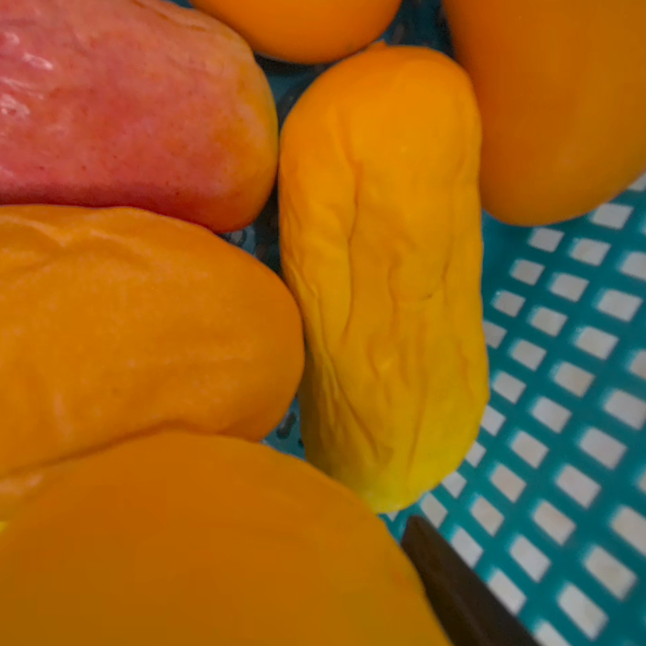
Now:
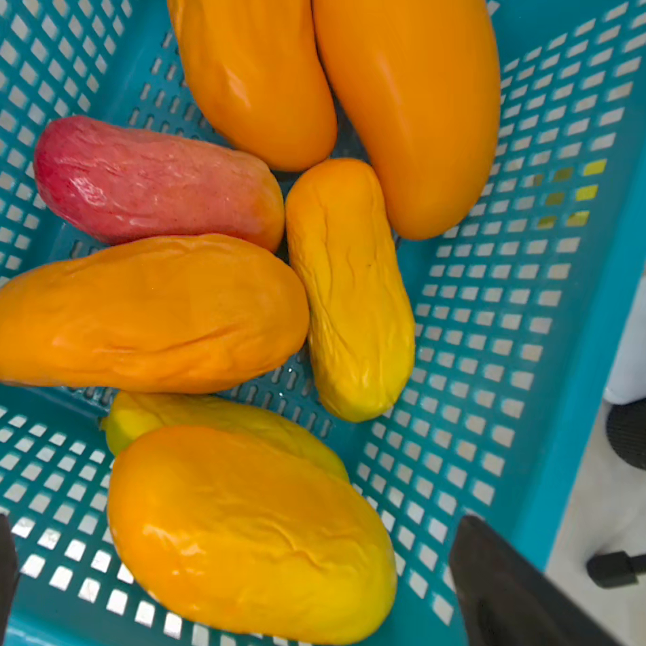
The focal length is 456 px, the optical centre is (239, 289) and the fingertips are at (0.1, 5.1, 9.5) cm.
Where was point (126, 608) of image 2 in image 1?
out of view
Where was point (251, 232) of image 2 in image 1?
[209, 194]
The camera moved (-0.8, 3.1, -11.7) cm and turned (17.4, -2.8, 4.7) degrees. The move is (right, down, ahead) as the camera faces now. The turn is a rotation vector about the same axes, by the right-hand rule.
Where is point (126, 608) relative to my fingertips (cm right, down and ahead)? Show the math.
In image 1: out of view, so can't triangulate
Depth by eye ≈ 15.5 cm
Right of the camera ≈ -3.8 cm
Down from the camera ≈ 10.2 cm
Offset = (right, down, depth) - fingertips = (-3.8, 10.2, 15.5) - (0.1, 5.1, 9.5) = (-3.9, 5.1, 6.0) cm
Between the fingers? no
